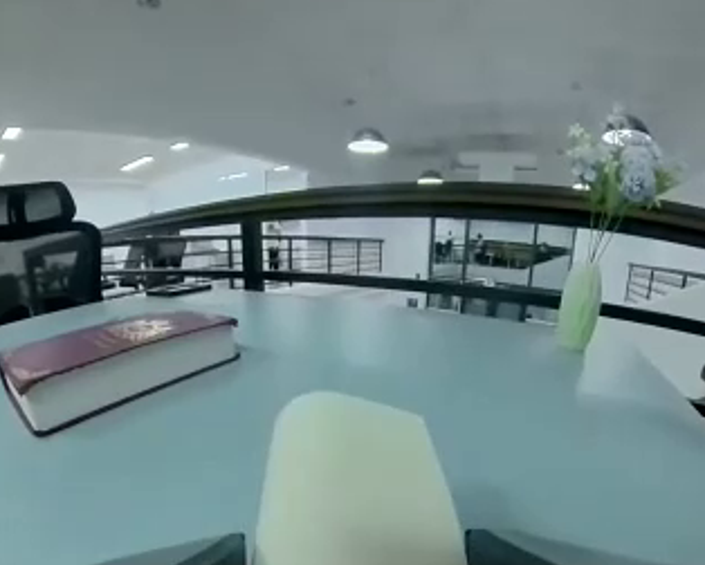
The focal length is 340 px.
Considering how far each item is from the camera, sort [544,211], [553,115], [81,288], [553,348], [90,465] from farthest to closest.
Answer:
[553,115], [81,288], [544,211], [553,348], [90,465]

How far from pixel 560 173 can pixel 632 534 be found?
7.45 meters

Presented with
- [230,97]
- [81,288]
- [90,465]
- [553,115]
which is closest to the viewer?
[90,465]

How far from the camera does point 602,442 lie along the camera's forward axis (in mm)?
198

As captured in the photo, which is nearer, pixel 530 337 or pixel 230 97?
pixel 530 337

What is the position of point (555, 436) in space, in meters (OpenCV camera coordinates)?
(0.154, 0.107, 0.210)

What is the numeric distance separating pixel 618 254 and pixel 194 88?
742.9cm

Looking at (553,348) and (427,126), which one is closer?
(553,348)

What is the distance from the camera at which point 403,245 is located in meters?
7.59

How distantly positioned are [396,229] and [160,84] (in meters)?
5.33

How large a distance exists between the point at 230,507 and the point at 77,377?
0.18 m

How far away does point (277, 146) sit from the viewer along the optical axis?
4671mm

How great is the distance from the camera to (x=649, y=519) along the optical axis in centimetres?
11.8

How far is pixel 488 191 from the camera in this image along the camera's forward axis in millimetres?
707

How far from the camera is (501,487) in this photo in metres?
0.16

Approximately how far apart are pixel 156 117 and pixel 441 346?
393.6 centimetres

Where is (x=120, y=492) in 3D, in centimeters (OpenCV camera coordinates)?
(-13.4, 11.0, 14.2)

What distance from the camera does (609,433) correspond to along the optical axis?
21.0 centimetres

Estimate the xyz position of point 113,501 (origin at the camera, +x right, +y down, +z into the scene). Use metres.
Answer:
(-0.133, 0.111, 0.134)

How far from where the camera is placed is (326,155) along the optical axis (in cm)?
558.2

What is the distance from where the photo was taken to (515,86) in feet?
14.39

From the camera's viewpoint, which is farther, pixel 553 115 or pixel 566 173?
pixel 566 173

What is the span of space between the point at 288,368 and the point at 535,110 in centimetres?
605.6
